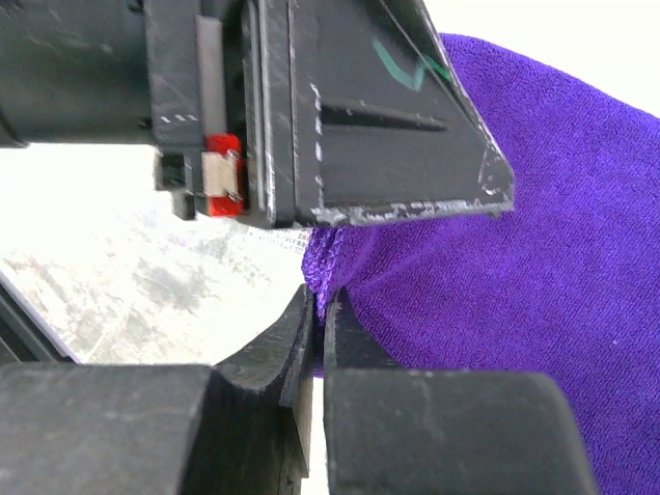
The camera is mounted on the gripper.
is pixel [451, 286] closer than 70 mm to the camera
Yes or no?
no

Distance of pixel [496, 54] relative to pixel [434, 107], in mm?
It comes to 80 mm.

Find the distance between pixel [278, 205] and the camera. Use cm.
7.6 cm from the camera.

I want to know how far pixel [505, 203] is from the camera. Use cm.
Somewhere near 12.1 cm.

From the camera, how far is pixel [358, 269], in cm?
16.1 cm.

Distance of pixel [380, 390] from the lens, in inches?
It's roughly 1.3 in from the lens.

